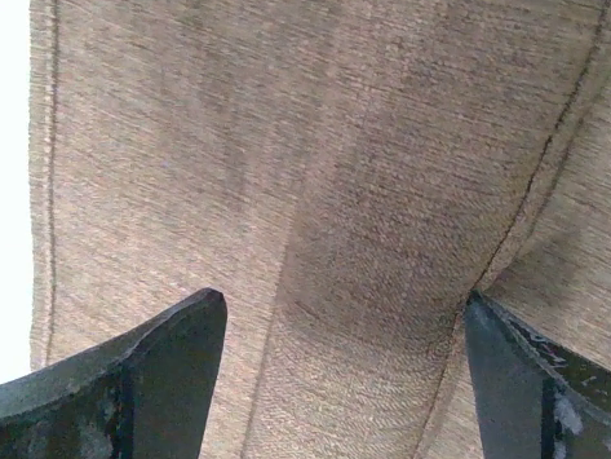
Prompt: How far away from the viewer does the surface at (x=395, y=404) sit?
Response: 0.156 m

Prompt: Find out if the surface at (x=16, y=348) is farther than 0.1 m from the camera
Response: yes

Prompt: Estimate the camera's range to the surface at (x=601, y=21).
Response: 0.108 m

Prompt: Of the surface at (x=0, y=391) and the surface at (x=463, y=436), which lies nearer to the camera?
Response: the surface at (x=0, y=391)

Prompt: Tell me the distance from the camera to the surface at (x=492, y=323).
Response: 0.113 m

